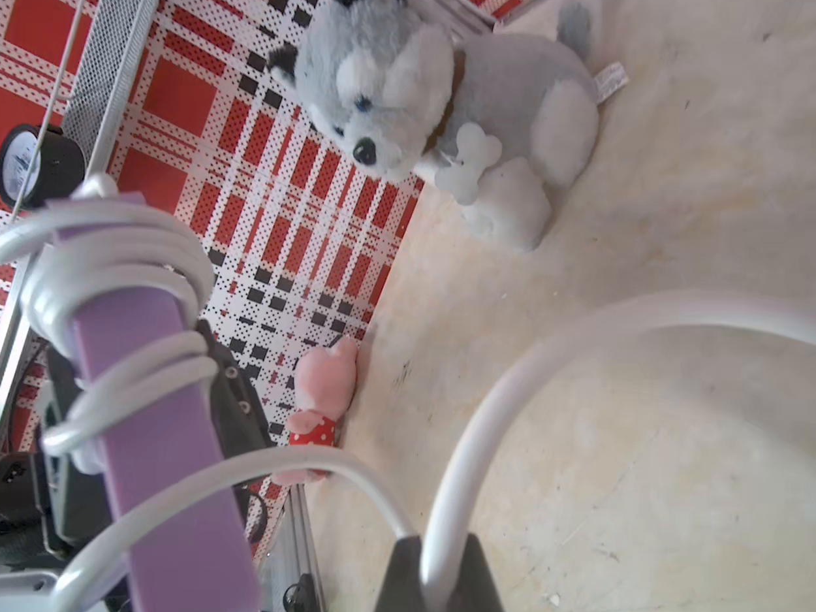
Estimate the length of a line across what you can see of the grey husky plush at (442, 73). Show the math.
Actual span ≈ 21.6 cm
Edge pixels: (319, 7), (590, 152)
Apparent span = √((590 − 319)² + (152 − 7)²) = 307 px
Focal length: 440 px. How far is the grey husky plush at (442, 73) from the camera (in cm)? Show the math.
Distance = focal length × actual span / apparent span = 440 × 21.6 / 307 = 31.0 cm
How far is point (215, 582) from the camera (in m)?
0.129
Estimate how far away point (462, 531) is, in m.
0.080
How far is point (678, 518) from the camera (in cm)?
21.2
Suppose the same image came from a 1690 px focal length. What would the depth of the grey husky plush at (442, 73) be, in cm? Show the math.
Distance = focal length × actual span / apparent span = 1690 × 21.6 / 307 = 118.9 cm
